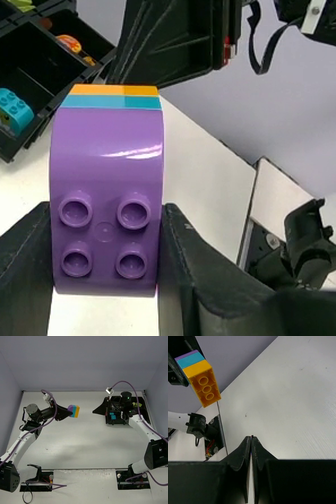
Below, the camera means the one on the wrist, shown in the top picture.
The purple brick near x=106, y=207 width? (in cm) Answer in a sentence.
For the purple brick near x=106, y=207, the width is 3.0 centimetres.

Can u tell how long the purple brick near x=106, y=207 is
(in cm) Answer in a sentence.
From one end to the other, the purple brick near x=106, y=207 is roughly 6.5 centimetres.

